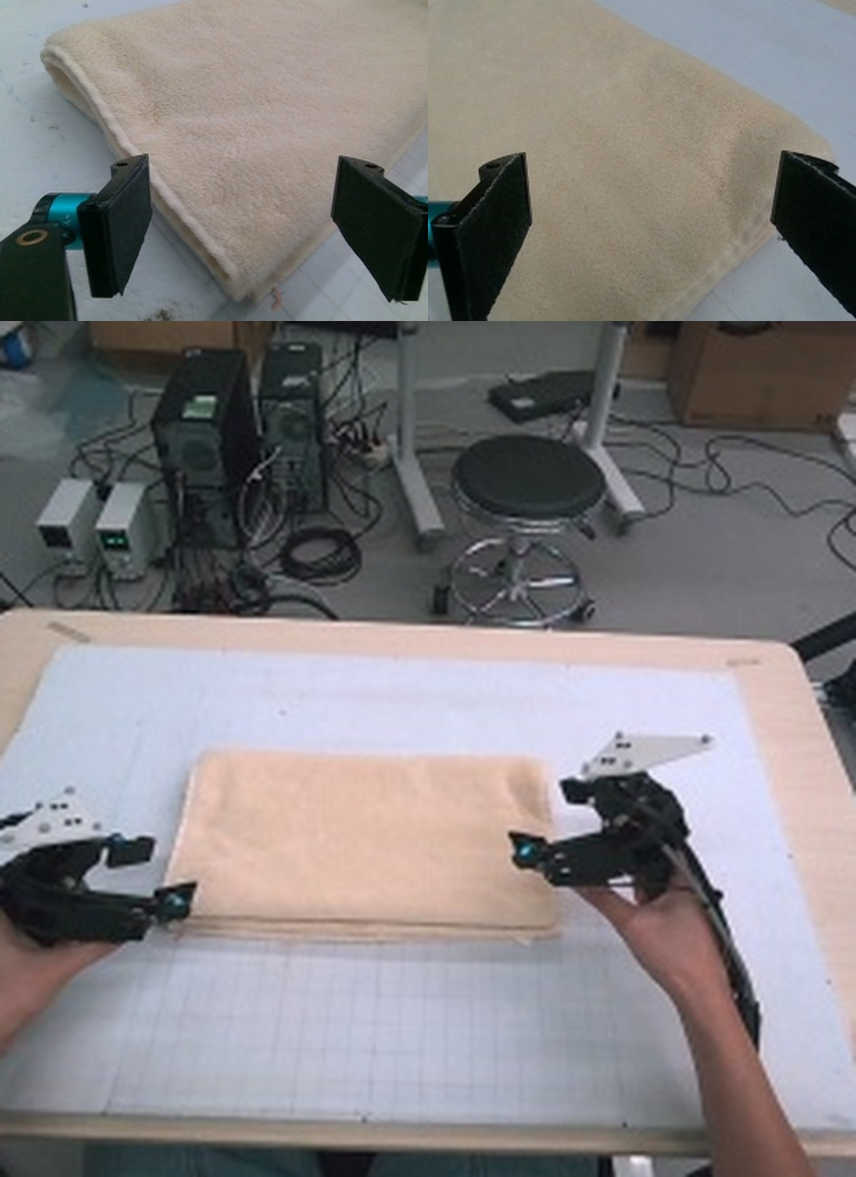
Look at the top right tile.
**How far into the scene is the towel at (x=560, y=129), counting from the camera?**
196 mm

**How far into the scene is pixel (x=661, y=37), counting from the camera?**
284 mm

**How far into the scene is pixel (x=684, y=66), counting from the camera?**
211 mm

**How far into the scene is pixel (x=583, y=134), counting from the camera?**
194 mm

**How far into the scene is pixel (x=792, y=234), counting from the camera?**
96 mm

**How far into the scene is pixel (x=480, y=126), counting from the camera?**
198 mm

